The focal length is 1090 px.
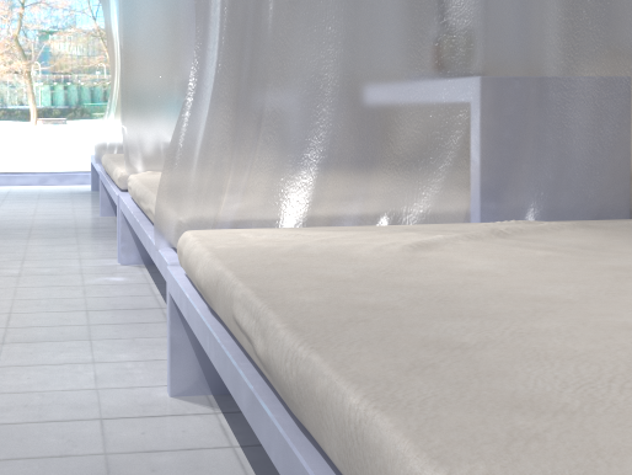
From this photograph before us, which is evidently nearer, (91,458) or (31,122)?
(91,458)

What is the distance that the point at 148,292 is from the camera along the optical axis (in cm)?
401

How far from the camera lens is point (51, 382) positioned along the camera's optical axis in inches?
106

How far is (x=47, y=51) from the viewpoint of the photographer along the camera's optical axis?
436 inches

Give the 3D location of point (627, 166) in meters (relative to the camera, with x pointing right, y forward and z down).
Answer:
(0.79, 2.82, -0.18)

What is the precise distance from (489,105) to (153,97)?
7.72 ft

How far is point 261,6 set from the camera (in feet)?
8.47

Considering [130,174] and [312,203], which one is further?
[130,174]

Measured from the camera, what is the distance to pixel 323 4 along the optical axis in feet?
8.51

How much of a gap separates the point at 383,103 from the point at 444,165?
0.21 meters

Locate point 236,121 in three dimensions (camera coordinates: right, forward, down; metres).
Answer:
(-0.19, 2.56, -0.27)

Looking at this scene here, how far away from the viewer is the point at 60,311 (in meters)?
3.61

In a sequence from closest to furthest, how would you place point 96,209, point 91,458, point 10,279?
point 91,458 < point 10,279 < point 96,209

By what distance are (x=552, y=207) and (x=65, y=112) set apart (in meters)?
9.08

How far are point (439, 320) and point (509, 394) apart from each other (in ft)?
1.14

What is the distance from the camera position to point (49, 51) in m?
11.1

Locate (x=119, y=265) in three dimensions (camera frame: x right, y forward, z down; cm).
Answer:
(-85, 470, 12)

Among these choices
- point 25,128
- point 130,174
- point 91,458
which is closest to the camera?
point 91,458

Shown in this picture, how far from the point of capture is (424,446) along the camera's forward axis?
0.89 m

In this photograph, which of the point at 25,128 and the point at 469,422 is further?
the point at 25,128

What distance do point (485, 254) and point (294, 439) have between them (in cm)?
85

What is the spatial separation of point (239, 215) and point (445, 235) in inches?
25.5

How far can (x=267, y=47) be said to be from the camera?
8.51ft
